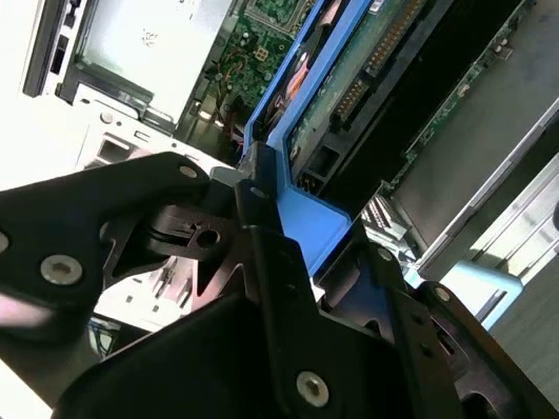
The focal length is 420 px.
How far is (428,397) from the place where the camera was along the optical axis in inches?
2.93

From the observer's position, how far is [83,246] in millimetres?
72

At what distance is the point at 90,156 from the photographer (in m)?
0.47

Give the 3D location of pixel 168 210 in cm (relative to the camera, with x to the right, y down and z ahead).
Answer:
(-2.7, 0.0, 10.0)

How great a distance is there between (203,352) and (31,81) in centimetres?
27.7

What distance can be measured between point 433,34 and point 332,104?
35 millimetres

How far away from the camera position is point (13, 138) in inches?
18.23

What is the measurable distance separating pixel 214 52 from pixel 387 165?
32.8 centimetres

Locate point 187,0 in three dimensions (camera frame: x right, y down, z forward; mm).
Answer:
(-59, -134, 266)

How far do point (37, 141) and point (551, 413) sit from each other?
518 millimetres

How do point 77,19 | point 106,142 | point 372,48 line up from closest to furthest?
point 372,48 < point 77,19 < point 106,142

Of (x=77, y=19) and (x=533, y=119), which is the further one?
(x=533, y=119)

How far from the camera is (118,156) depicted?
1.475 feet

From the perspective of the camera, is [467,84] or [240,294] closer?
[240,294]

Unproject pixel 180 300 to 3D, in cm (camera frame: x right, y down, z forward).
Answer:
(-13.6, 12.5, 56.8)

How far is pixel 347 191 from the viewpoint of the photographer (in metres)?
0.14

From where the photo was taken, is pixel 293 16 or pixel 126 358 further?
pixel 293 16

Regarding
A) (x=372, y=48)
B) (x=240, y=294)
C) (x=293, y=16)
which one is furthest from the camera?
(x=293, y=16)

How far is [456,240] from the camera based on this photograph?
1.151 feet

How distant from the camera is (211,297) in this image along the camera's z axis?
0.10 metres

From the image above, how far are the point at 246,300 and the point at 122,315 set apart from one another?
57.8 centimetres

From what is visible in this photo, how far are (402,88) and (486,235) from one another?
49.8cm

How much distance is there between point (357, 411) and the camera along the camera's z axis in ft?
0.23
